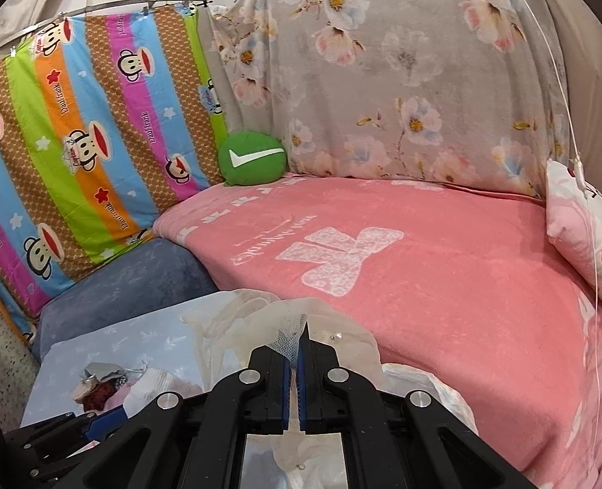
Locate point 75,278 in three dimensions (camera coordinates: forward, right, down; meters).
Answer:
(0.806, -0.974, 0.124)

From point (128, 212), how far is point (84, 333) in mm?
583

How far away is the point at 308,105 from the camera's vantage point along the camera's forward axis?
100.9 cm

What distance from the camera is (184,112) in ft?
3.446

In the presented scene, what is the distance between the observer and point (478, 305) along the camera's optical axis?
35.7cm

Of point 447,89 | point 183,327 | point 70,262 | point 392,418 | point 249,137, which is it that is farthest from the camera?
point 249,137

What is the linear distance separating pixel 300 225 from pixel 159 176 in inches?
29.60

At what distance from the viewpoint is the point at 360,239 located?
0.619 metres

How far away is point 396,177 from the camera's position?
95.6 cm

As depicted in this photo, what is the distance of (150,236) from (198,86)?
78.0cm

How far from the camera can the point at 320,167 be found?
47.00 inches

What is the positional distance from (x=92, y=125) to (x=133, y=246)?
1.951ft

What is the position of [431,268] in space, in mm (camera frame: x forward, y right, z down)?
(468, 257, 45)

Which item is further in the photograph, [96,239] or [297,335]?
[96,239]

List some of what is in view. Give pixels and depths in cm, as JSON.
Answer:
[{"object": "pink blanket", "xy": [440, 283], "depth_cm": 42.9}]

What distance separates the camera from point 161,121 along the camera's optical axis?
3.186ft

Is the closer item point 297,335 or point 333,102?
point 297,335

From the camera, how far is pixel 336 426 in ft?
0.212
